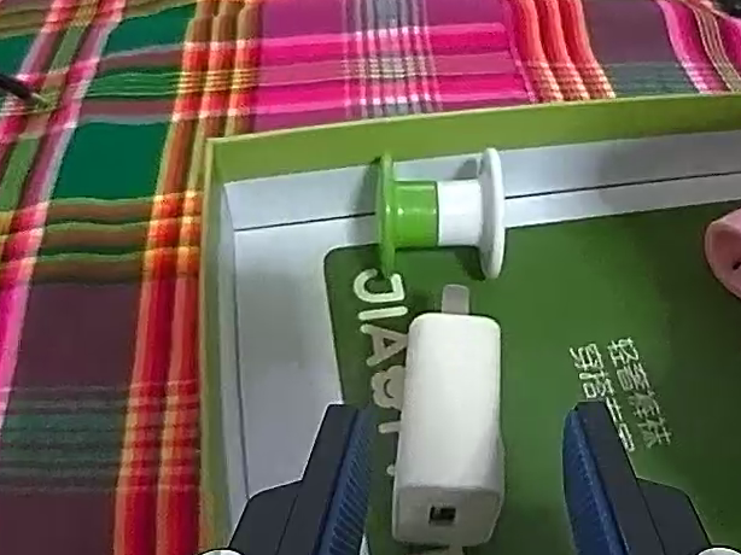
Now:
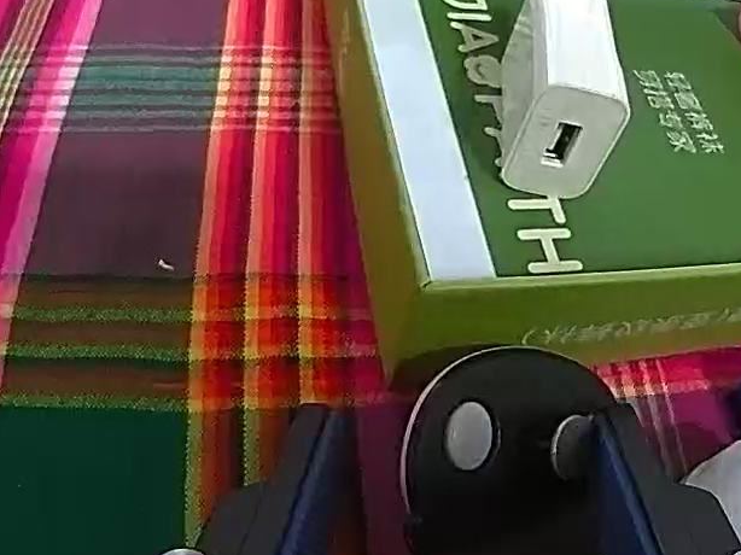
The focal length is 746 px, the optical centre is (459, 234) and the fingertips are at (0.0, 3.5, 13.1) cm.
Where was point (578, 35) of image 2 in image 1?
[449, 398]
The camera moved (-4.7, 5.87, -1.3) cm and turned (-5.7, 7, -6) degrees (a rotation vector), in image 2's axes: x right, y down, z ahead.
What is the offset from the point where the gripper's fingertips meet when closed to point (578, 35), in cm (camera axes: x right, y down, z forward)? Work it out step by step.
Same point in image 1: (449, 398)
Lens distortion: small
With the camera's turn undone = (449, 398) rotated by (5.7, -7, 6) degrees = (345, 316)
Disparity in y = 316 - 35 = 281 px
Pixels from centre = 316 - 234 = 82 px
Depth = (focal length · move down - pixels from centre · move ahead) / disparity = (746 · 5.87 - 82 · (-1.3)) / 281 = (4379.02 - (-106.6)) / 281 = 4485.62 / 281 = 16.0 cm
Right of the camera = (x - centre x) · depth / focal length = (578 - 459) · 16.0 / 746 = 2.6 cm
Down from the camera = (y - centre y) · depth / focal length = (35 - 234) · 16.0 / 746 = -4.3 cm
From the fingertips = (right, down, depth) - fingertips = (2.6, -4.3, 16.0) - (0.0, 3.5, 13.1) = (2.6, -7.8, 2.9) cm
Is that point where the fingertips would close? no
